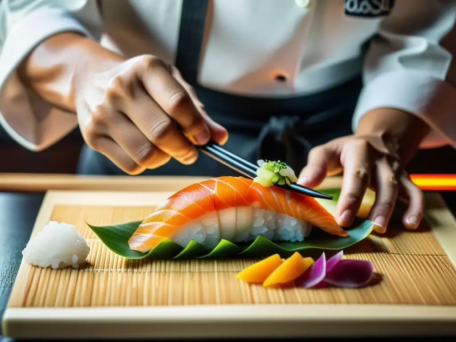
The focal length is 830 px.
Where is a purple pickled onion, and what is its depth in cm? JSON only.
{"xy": [350, 273], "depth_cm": 49.9}
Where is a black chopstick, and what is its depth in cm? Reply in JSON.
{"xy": [251, 168], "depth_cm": 55.7}
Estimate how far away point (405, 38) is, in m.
0.663
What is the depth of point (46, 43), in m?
0.609
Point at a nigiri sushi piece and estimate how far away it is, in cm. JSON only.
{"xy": [232, 216], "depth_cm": 53.2}
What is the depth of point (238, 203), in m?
0.533
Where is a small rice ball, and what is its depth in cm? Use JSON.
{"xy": [57, 247], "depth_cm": 50.1}
